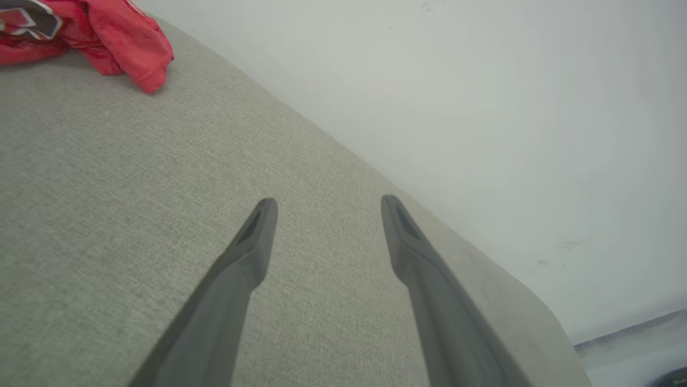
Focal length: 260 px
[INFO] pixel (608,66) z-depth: 49.2 centimetres
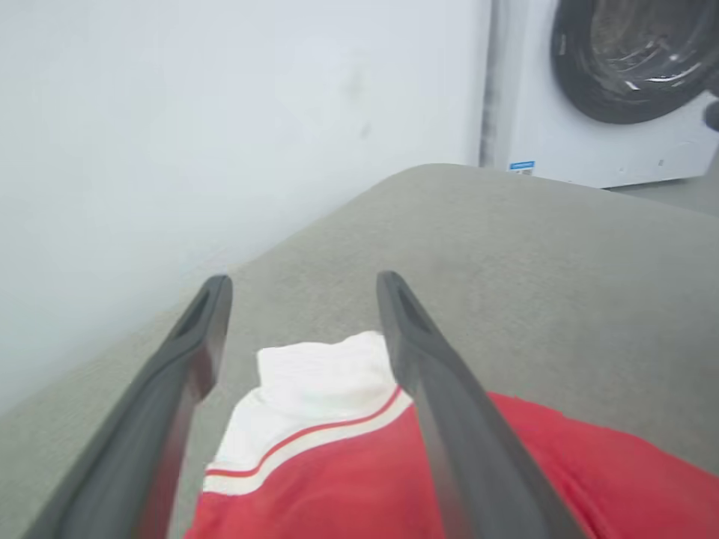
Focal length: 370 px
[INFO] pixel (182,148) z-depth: 48.8 centimetres
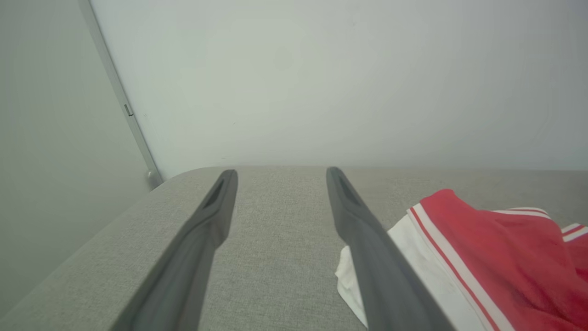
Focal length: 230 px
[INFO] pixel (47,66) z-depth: 47.6 centimetres
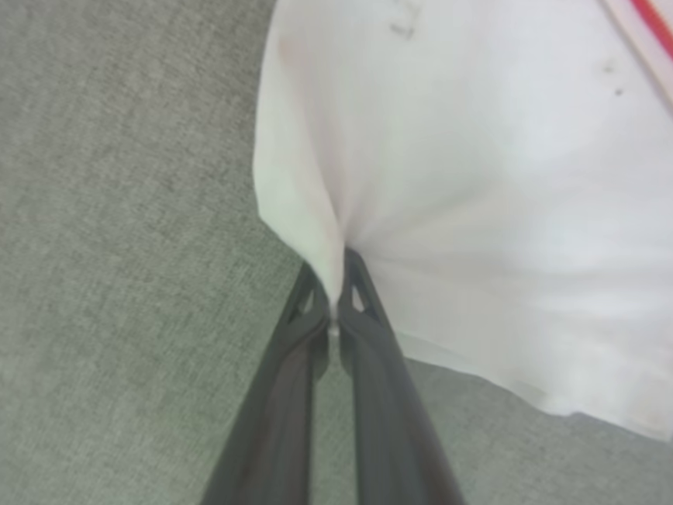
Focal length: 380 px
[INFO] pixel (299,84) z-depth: 9.0 centimetres
